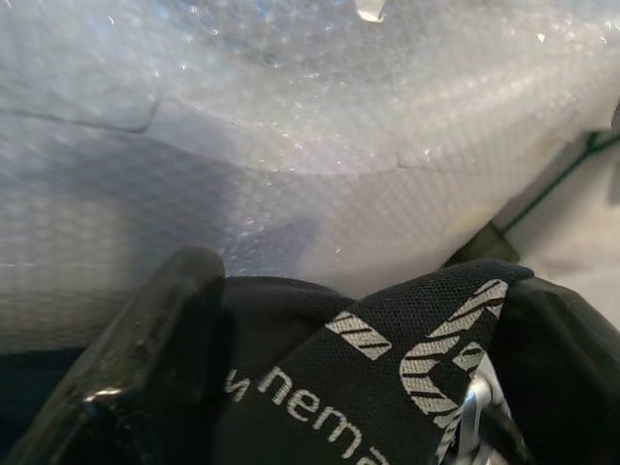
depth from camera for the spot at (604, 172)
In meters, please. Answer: Depth: 0.491 meters.
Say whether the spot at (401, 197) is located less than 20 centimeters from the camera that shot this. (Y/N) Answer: N
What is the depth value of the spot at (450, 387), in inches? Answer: 3.0 inches or so.
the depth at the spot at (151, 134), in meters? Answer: Estimated at 0.158 meters.
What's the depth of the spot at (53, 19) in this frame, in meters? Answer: The depth is 0.122 meters.
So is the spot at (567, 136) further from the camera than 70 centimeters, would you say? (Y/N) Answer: N
